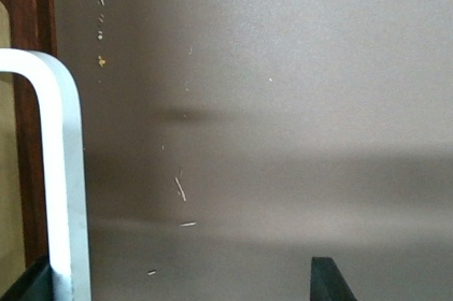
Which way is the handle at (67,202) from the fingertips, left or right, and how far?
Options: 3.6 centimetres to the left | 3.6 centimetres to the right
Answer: 3.6 centimetres to the left
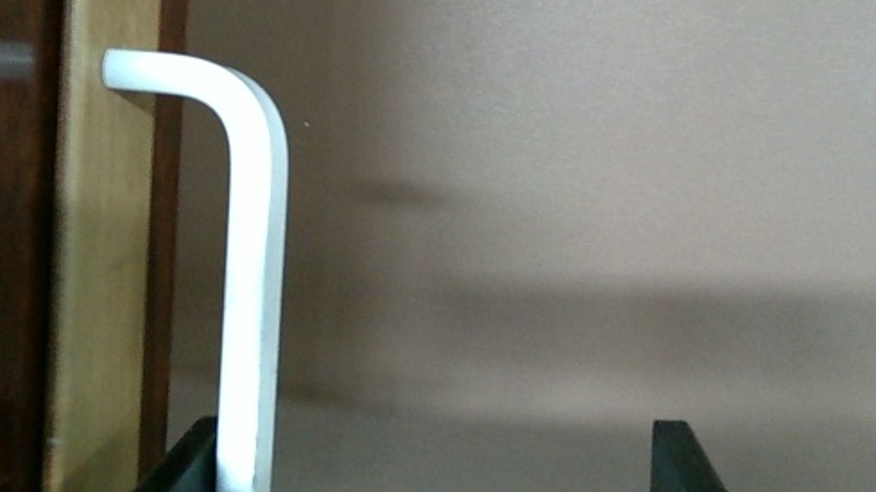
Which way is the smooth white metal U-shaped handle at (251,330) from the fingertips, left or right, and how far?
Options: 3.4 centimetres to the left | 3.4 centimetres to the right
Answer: 3.4 centimetres to the left
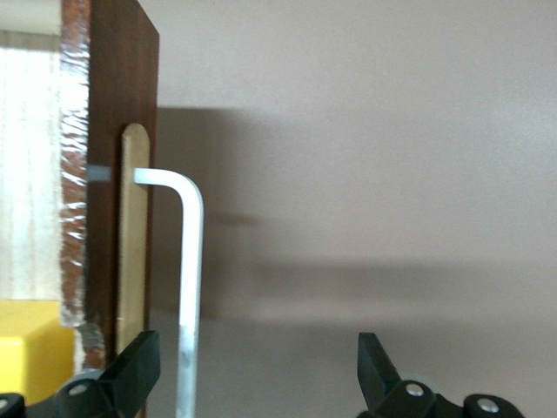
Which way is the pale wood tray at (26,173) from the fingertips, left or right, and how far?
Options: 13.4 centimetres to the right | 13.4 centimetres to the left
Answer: 13.4 centimetres to the left
